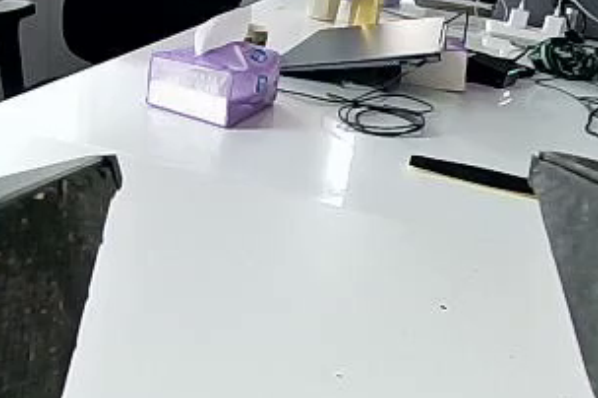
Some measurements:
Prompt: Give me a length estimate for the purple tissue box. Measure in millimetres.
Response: about 132 mm

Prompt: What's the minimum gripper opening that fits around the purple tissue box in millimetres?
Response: about 73 mm

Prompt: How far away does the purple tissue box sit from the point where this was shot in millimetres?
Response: about 578 mm

